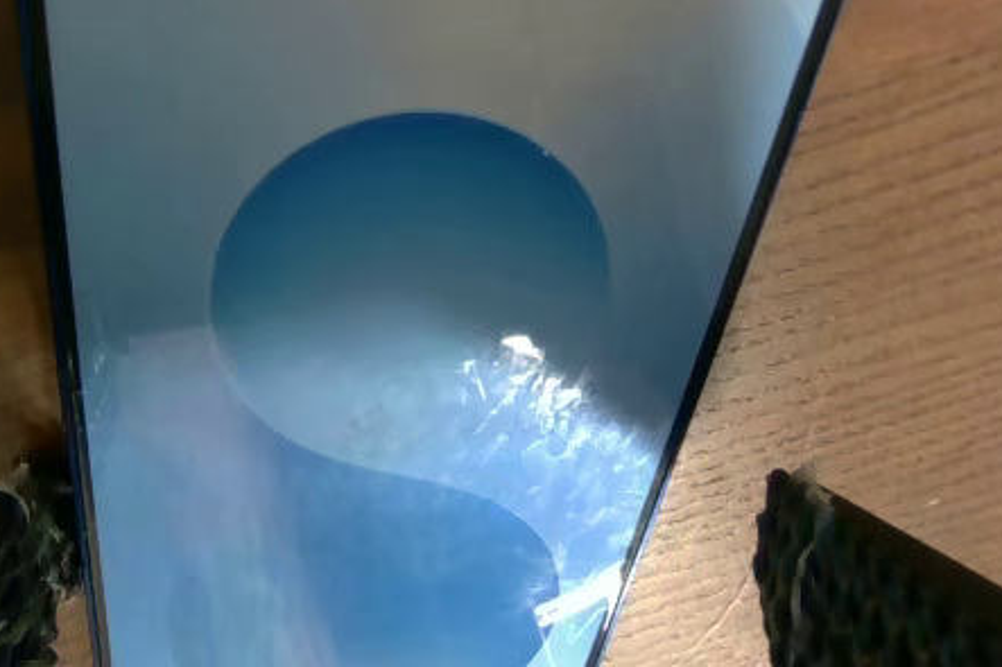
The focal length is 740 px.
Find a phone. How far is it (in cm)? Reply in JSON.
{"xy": [421, 75], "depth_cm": 7.0}
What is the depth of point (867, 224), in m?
0.096
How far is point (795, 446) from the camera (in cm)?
11.3
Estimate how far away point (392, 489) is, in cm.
9.3
